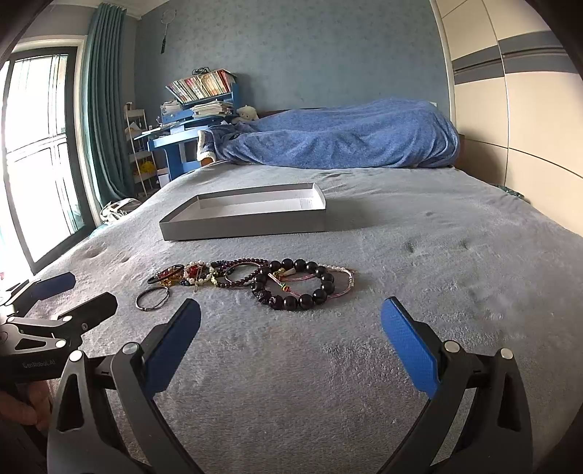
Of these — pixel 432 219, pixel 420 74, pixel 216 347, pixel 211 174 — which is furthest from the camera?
pixel 420 74

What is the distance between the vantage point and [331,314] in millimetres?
194

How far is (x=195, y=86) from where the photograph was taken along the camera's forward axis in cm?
147.5

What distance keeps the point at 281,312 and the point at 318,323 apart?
0.123 ft

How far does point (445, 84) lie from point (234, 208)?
2.181 meters

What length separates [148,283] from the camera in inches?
10.07

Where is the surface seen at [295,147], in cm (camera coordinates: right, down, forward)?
(3.3, -45.9, 106.1)

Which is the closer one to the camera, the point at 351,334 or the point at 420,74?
the point at 351,334

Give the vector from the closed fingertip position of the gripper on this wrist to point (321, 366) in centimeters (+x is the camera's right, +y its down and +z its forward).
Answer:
(2.3, 5.7, 1.5)

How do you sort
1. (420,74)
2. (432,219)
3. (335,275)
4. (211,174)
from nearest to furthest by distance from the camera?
(335,275) → (432,219) → (211,174) → (420,74)

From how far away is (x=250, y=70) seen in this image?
1.543m

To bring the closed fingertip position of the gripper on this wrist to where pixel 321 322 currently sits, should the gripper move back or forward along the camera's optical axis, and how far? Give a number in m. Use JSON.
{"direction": "forward", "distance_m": 0.058}

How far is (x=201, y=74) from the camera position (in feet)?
4.763

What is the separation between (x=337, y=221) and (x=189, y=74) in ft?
7.338

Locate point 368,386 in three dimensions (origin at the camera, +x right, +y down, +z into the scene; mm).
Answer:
(54, 99, 121)

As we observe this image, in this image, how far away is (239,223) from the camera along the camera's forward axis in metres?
0.348

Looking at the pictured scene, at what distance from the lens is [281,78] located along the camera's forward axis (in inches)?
61.25

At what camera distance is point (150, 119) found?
1.818 metres

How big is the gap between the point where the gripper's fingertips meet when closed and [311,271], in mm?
129

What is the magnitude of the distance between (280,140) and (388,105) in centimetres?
68.8

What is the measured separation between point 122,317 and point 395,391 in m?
0.272

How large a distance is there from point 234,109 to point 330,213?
5.341ft

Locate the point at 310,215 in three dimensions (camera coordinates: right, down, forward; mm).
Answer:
(33, -36, 341)

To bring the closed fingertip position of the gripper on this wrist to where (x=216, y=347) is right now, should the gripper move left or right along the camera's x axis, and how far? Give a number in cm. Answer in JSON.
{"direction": "left", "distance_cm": 6.1}

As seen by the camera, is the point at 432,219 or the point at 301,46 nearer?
the point at 432,219

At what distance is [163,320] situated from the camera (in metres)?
0.194

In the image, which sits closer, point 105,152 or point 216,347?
point 216,347
